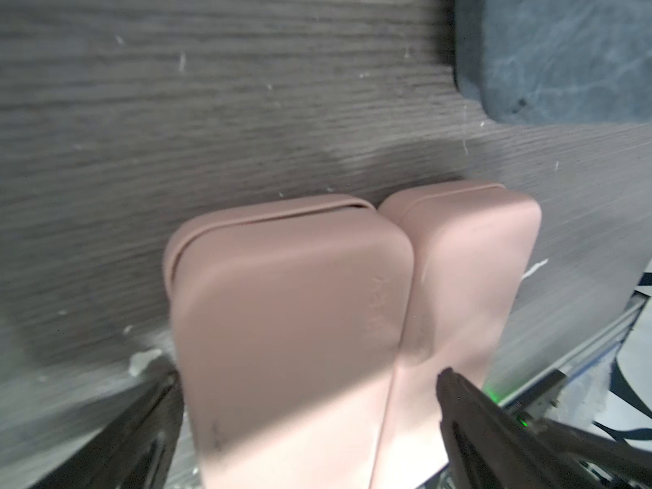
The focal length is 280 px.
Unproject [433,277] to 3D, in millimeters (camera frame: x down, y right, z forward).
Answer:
(9, 32, 86)

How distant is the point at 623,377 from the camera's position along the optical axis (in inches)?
18.86

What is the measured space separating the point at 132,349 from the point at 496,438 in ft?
0.325

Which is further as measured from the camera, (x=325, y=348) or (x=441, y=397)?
(x=441, y=397)

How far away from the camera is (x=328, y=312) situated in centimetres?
6.8

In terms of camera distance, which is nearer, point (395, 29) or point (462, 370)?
point (395, 29)

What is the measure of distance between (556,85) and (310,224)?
0.068m

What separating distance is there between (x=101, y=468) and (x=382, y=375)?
7.7 centimetres

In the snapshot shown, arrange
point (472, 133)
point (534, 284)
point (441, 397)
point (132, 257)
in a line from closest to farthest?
point (132, 257), point (441, 397), point (472, 133), point (534, 284)

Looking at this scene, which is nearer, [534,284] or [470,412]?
[470,412]

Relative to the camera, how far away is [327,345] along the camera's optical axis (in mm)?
73

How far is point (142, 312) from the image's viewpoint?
76 millimetres

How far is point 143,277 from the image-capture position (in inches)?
2.85

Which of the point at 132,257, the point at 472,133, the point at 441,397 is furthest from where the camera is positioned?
the point at 472,133

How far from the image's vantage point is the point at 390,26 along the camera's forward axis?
0.267 feet

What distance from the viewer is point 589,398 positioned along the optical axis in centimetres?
46.2

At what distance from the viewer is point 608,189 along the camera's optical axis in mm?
217

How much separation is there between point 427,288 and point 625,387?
2.037 ft

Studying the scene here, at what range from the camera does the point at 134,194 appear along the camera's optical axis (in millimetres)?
64

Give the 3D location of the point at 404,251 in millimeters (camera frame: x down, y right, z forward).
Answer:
(2, 20, 74)

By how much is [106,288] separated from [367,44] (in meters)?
0.096

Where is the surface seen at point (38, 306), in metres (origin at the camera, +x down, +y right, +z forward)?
(0.014, -0.071, 0.062)

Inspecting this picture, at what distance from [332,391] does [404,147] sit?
3.15 inches
